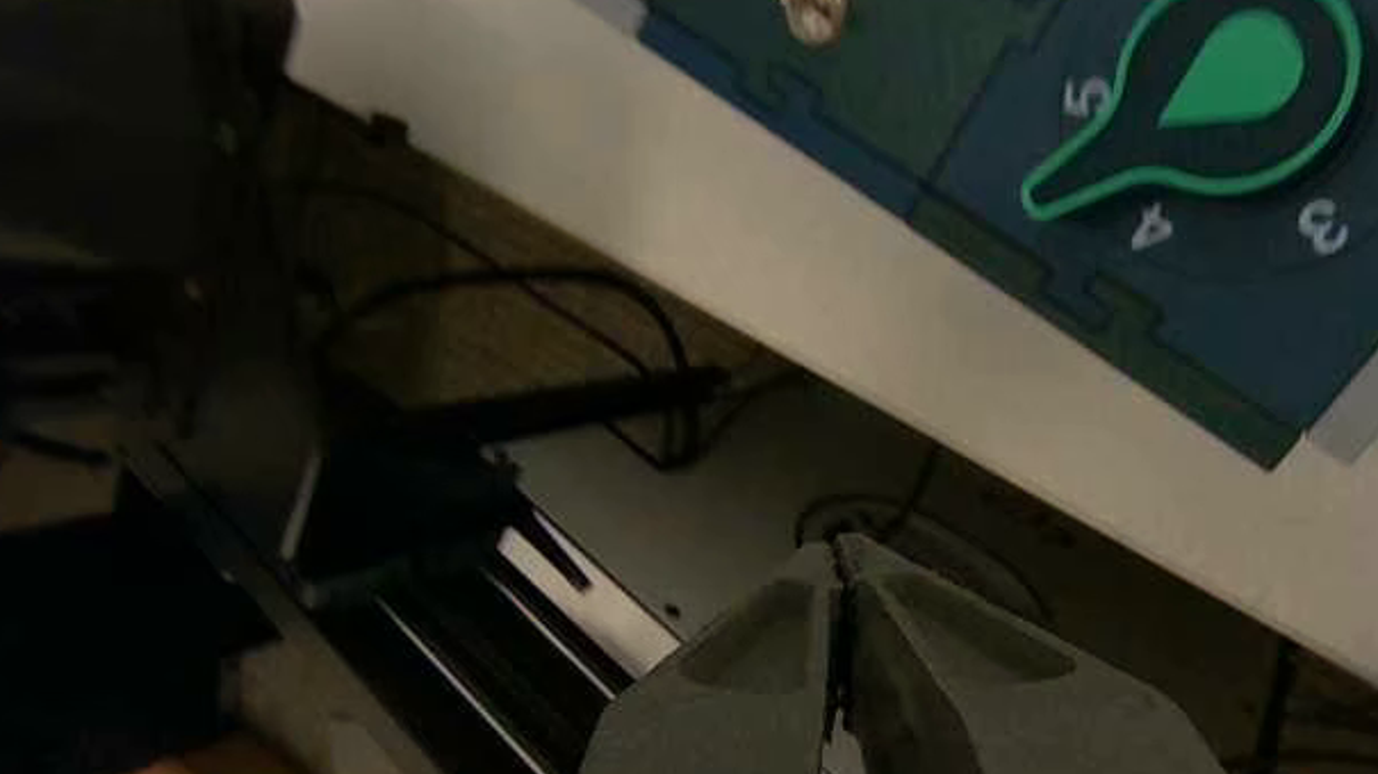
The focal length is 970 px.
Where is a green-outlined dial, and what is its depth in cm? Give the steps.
Position in the image: (1237, 71)
Endpoints: (1119, 55), (1293, 176)
Size in the image = sqrt((1293 - 1119)^2 + (176 - 55)^2) = 212 px
True size ≈ 4.0 cm
Depth = focal length * true size / size in the image = 970 * 4.0 / 212 = 18.3 cm
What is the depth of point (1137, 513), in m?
0.299
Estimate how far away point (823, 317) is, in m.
0.351
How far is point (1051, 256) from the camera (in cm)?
21.9
